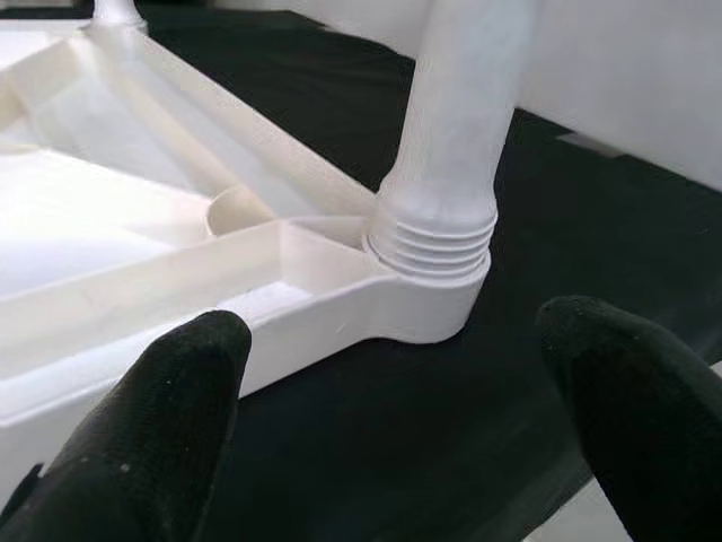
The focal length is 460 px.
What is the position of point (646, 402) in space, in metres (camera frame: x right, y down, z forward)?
(0.043, 0.020, 0.070)

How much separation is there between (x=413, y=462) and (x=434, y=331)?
58 millimetres

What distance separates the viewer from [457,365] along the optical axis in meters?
0.20

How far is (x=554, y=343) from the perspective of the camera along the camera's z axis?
91 millimetres

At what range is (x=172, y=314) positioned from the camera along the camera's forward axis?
0.18 m

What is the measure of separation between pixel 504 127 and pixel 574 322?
10.4 cm

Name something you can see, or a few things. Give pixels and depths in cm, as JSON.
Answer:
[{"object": "white leg", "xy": [457, 124], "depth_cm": 16.2}, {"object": "tabletop", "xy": [169, 281], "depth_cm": 17.3}]

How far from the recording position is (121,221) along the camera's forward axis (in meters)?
0.21

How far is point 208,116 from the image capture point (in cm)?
32.0

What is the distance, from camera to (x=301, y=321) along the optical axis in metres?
0.17

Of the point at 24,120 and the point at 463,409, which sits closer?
the point at 463,409

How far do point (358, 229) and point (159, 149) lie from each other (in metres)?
0.15

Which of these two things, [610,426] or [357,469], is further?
[357,469]

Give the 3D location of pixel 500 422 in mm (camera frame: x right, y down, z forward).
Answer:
(53, 59, 179)

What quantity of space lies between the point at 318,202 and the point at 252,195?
0.121ft

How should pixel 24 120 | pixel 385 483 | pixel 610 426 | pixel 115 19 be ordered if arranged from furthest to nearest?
pixel 115 19
pixel 24 120
pixel 385 483
pixel 610 426

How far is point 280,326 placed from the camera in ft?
0.55

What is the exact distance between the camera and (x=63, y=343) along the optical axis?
160 mm
